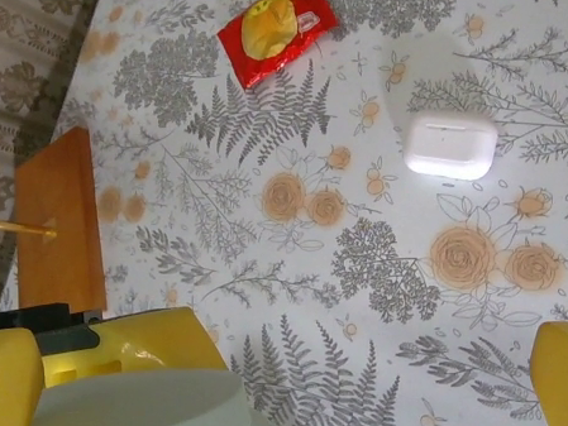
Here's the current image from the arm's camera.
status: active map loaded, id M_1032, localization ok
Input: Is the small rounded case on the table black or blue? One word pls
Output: White
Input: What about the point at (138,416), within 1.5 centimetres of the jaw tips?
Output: No.
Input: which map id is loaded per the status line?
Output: Map M_1032
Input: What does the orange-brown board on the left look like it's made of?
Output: It looks like wood.
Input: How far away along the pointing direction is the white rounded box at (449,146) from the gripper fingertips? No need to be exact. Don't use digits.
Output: Twenty-two centimetres.
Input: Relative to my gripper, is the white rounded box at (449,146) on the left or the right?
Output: Right.
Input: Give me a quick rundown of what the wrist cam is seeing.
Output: The camera looks over a surface covered in a floral and fern print, with a small white rounded case and a red and yellow packet lying on it. An orange-brown board with a thin rod sticking out of it is on the left. Yellow gripper parts and a pale rounded object show along the bottom.
